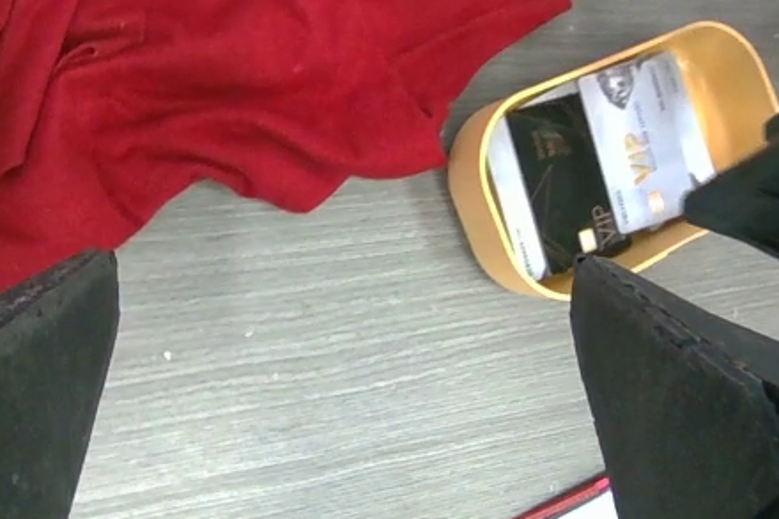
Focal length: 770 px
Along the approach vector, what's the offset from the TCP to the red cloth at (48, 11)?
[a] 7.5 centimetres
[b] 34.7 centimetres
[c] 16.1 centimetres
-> [c]
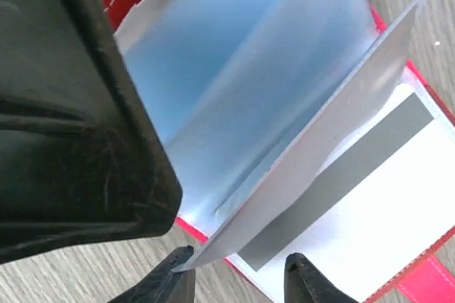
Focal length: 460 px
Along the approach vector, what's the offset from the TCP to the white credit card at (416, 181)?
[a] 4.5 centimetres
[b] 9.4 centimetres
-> [a]
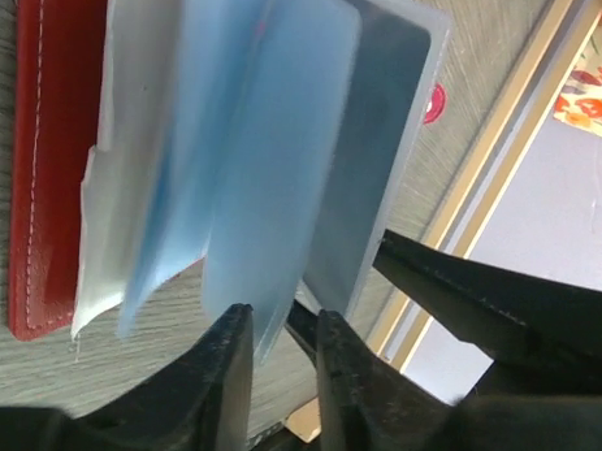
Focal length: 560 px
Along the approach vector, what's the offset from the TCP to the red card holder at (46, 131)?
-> 1.5 centimetres
